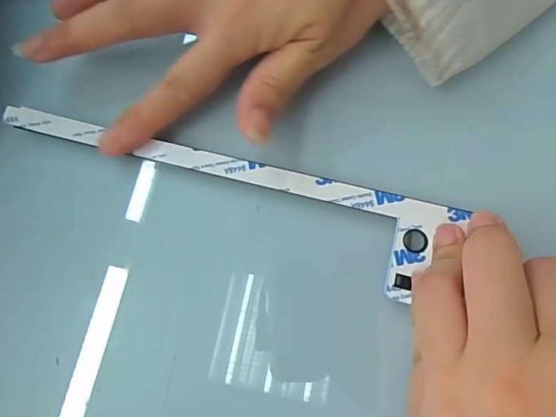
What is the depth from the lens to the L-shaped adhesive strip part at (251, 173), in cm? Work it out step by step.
Opposite edges: (3, 120), (463, 226)
Physical size across the view ≈ 21.3 cm
Size in the image = √((463 - 3)² + (226 - 120)²) = 472 px
Focal length ≈ 470 px
Distance from the camera = focal length × physical size / size in the image = 470 × 21.3 / 472 = 21.2 cm
